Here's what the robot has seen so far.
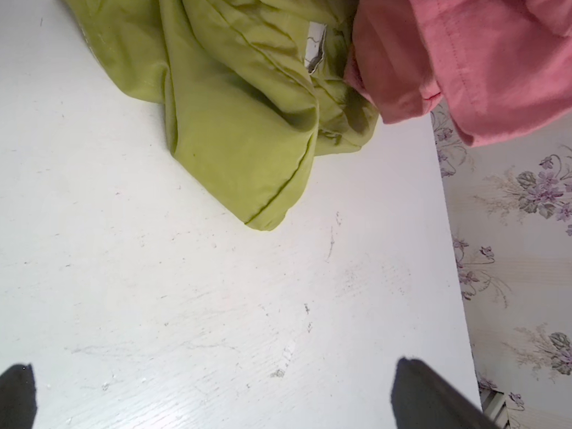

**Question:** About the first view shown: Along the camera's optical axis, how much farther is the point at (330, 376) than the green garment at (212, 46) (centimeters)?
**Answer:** 15.6

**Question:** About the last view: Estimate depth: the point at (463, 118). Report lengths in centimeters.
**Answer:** 25.4

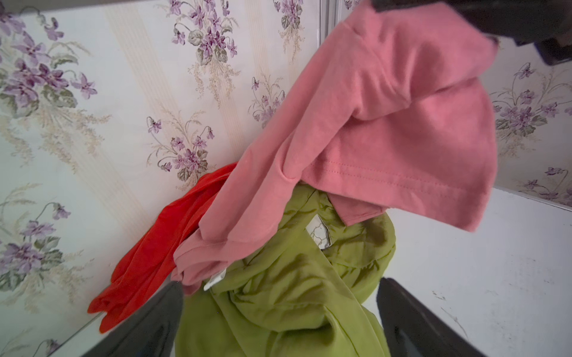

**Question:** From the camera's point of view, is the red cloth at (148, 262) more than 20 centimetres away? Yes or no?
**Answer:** yes

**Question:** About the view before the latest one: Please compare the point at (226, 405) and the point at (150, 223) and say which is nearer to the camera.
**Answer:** point at (150, 223)

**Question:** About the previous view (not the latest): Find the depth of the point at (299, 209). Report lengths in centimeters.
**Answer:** 38.5

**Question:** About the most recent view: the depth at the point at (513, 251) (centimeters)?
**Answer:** 30.7

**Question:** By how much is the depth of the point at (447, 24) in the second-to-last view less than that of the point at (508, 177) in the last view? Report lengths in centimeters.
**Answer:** 21.3

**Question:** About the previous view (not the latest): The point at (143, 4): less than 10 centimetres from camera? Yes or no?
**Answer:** no

